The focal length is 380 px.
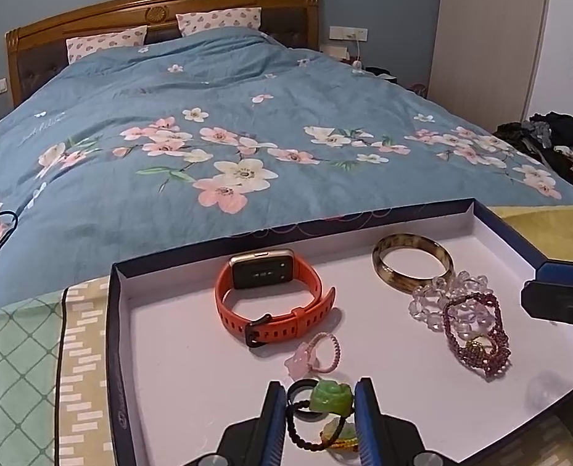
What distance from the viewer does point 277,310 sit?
0.23 meters

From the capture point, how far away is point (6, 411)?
16.2cm

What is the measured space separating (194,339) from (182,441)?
0.216ft

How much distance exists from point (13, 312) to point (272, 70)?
153.0 cm

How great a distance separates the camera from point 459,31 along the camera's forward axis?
2006 mm

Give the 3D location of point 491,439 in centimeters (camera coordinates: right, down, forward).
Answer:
(10.6, 10.4, 15.4)

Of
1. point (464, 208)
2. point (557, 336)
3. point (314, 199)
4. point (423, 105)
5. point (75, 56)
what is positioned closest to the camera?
point (557, 336)

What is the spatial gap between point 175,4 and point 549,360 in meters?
2.19

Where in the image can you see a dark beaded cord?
(305, 432)

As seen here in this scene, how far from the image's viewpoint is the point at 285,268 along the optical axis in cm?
24.7

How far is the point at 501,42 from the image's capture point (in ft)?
5.60

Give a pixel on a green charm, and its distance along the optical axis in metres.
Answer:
(331,396), 0.114 metres

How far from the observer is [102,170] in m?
0.52

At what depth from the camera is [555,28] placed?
52.31 inches

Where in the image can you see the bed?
[190,143]

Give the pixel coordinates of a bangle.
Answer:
(412,265)

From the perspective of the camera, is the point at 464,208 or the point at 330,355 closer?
the point at 330,355

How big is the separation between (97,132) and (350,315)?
0.69 metres

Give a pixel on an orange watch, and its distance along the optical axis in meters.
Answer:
(270, 297), 0.245 meters

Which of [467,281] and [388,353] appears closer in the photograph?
[388,353]

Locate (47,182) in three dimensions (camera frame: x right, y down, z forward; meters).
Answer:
(-0.407, -0.102, 0.553)

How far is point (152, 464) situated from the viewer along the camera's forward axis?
14.8cm

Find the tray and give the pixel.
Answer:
(118, 366)
